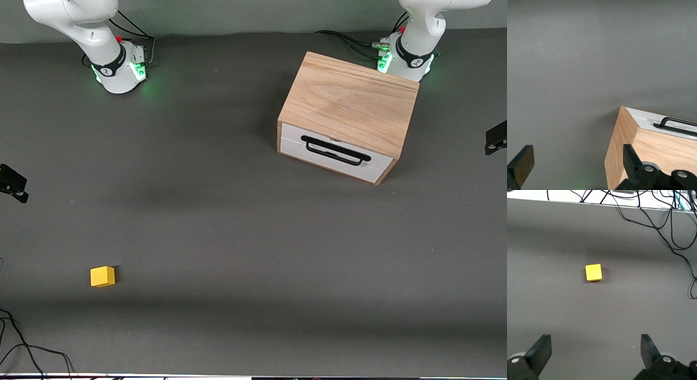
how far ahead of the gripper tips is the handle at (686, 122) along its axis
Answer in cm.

The handle at (686, 122) is 26.8 centimetres ahead.

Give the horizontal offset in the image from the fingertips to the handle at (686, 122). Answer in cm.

It comes to 28.9 centimetres right.

